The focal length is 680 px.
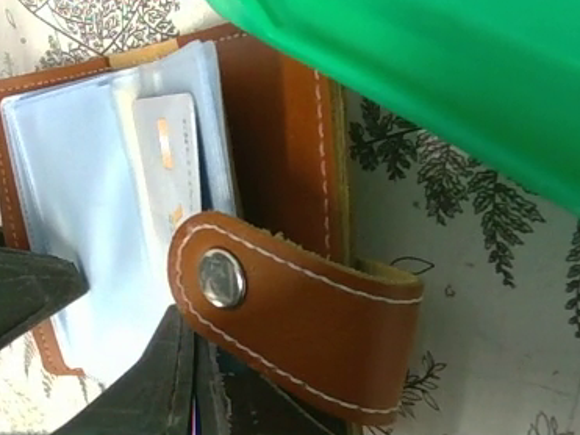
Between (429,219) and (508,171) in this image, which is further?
(429,219)

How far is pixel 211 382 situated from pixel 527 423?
5.4 centimetres

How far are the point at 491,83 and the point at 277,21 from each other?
3.3cm

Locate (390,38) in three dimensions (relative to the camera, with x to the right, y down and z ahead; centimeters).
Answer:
(1.0, -1.8, 7.0)

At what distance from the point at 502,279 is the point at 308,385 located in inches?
1.40

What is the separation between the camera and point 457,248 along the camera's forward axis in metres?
0.118

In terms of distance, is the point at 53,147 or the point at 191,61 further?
the point at 53,147

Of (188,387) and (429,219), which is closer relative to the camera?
(188,387)

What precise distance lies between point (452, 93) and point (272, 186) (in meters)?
0.076

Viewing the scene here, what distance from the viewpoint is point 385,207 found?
0.417 ft

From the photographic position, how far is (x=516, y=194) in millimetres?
108

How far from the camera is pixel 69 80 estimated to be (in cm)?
18.3

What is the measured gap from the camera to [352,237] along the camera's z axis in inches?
5.20

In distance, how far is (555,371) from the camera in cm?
11.0

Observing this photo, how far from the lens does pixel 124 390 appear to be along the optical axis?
3.62 inches

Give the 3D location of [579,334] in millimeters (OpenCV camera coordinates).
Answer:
(43, 17, 106)

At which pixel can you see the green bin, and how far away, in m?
(552,11), 0.053 m

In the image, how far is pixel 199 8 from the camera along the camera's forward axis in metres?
0.152
